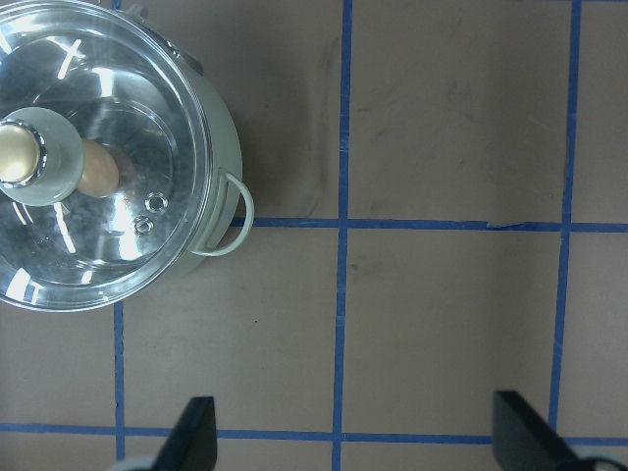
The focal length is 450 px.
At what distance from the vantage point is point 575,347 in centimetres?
48.9

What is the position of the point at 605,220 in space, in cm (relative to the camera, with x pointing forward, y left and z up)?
(47.8, -30.2, 1.3)

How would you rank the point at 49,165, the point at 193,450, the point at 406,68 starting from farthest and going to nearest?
the point at 406,68
the point at 49,165
the point at 193,450

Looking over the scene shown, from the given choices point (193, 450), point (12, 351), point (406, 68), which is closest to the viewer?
point (193, 450)

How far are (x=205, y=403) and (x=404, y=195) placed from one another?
37.4 centimetres

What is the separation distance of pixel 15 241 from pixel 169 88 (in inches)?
7.53

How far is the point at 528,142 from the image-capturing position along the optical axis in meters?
0.473

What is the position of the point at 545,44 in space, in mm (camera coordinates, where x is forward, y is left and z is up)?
(465, -232, 194)

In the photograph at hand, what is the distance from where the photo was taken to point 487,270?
484 mm

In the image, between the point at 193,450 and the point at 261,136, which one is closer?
the point at 193,450

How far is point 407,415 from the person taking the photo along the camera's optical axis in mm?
499

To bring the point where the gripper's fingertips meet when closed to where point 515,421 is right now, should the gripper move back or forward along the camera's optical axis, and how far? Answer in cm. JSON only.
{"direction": "back", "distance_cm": 3.2}

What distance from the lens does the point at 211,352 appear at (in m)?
0.498

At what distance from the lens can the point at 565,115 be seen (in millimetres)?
470

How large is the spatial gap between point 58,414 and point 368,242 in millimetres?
397

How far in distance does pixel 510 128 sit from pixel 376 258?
0.195m

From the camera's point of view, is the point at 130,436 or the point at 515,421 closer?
the point at 515,421

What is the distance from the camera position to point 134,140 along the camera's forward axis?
44.5 cm

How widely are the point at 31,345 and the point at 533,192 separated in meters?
0.570

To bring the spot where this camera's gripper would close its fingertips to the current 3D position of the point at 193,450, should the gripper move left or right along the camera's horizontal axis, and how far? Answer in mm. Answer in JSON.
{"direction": "left", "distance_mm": 44}

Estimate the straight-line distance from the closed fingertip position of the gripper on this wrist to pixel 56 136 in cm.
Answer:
27.3

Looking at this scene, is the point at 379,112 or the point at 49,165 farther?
the point at 379,112

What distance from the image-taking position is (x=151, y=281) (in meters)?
0.343

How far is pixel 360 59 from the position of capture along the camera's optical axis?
469 millimetres

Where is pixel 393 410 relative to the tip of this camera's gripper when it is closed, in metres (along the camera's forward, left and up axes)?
(0.339, -0.071, -0.136)

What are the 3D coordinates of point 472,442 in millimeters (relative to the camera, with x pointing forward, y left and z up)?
(500, -168, -232)

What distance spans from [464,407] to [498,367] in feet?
0.191
